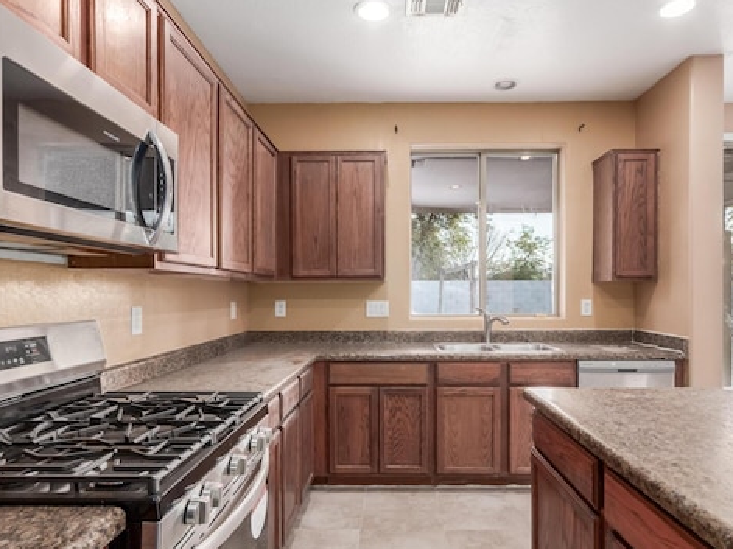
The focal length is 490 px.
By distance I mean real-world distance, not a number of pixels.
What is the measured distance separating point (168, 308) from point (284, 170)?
1.40 meters

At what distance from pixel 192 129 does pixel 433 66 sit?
66.6 inches

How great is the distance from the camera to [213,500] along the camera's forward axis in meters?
1.15

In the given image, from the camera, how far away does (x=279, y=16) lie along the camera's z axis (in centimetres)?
258

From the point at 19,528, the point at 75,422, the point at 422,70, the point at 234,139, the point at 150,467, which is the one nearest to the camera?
the point at 19,528

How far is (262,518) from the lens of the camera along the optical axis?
1661 millimetres

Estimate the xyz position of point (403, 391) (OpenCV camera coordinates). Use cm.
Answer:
(24, 74, 305)

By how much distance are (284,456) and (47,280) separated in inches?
47.9

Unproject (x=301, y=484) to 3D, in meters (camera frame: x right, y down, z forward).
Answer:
(-0.35, 1.15, 2.62)

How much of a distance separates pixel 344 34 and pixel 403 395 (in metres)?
2.15

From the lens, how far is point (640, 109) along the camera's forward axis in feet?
11.6

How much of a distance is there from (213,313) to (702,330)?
2986mm

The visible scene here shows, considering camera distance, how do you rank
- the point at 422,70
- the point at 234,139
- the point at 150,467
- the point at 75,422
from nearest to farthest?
the point at 150,467 → the point at 75,422 → the point at 234,139 → the point at 422,70

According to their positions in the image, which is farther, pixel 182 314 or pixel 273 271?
pixel 273 271

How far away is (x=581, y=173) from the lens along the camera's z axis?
364 centimetres

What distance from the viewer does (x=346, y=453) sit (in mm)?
3042

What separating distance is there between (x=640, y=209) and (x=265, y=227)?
249 cm

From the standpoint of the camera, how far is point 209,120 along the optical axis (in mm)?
2245

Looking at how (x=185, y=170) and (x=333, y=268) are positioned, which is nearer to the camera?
(x=185, y=170)

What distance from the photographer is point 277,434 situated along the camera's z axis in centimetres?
212

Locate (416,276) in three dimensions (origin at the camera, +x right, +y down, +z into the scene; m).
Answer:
(0.40, 0.02, 3.85)

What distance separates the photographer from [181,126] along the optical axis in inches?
76.2
